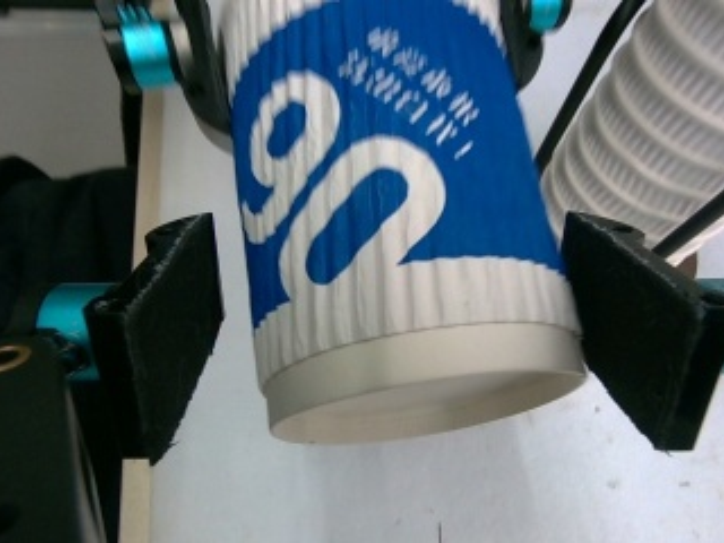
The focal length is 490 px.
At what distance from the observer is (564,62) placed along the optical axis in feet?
1.14

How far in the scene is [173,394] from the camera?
85 millimetres

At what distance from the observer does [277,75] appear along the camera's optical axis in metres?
0.08

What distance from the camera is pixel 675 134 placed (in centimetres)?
17.1

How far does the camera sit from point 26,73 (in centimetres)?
116.4

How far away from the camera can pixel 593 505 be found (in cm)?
20.8

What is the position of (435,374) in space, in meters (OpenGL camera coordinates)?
(0.009, -0.013, -0.064)

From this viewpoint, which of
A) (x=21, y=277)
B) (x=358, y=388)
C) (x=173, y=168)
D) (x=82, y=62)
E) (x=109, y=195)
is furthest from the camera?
(x=82, y=62)

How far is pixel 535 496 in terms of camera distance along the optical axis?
20.7 cm

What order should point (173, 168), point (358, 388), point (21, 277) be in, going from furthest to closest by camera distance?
point (21, 277) → point (173, 168) → point (358, 388)

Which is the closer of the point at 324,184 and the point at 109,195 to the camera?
the point at 324,184

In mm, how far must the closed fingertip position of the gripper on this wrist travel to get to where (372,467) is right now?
121

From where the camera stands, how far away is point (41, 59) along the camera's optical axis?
3.904ft

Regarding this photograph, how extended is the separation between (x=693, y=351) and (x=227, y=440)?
0.18 meters

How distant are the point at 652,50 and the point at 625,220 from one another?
0.07 meters

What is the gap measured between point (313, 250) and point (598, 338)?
50 millimetres

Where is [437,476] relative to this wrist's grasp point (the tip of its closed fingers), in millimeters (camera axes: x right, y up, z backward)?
(26, -80, -95)

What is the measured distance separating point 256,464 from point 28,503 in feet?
0.54

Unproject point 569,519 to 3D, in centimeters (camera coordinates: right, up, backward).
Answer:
(8.5, -10.2, -20.5)

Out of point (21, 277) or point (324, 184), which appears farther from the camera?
point (21, 277)

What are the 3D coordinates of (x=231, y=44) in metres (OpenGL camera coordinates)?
(-0.032, 0.056, -0.120)

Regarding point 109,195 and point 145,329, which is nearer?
point 145,329

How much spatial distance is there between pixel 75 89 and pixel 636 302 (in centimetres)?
137.7

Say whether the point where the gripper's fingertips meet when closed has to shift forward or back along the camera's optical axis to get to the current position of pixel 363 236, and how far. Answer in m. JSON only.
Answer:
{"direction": "back", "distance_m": 0.043}

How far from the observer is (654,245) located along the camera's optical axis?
0.20 metres

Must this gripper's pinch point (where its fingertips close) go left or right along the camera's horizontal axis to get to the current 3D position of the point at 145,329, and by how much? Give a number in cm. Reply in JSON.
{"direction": "left", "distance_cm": 4.0}

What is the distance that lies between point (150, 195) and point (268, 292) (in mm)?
215
